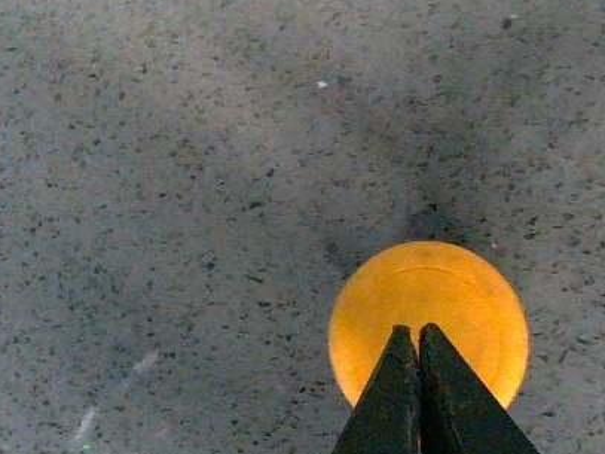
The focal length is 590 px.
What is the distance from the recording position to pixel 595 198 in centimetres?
16.7

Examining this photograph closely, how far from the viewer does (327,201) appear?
187 millimetres

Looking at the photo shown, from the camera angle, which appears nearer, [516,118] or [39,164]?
[516,118]

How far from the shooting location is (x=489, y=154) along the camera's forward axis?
176mm

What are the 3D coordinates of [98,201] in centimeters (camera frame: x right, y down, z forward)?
(-6.9, -0.9, 21.1)

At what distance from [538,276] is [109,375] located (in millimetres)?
141

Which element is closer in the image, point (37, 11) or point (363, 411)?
point (363, 411)

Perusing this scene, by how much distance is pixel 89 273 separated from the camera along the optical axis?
0.209 meters

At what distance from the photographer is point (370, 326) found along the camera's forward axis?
11.3cm

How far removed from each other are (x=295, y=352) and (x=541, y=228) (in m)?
0.084

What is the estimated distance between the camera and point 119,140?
0.211 m

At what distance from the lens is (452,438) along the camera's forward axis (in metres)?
0.073

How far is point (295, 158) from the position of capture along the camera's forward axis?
191 mm

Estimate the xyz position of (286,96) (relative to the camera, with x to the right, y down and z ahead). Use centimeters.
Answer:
(-0.5, -4.3, 19.4)

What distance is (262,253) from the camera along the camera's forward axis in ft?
0.628

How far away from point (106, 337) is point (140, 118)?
75mm

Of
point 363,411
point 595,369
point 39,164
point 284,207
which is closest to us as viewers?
point 363,411

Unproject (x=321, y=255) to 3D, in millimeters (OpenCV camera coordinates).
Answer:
(6, 9, 186)

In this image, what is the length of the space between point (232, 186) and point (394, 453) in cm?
13.7

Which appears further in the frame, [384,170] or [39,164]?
[39,164]

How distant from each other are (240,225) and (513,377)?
0.108 meters

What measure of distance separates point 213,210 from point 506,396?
0.117 meters

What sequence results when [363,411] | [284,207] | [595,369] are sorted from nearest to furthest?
[363,411], [595,369], [284,207]
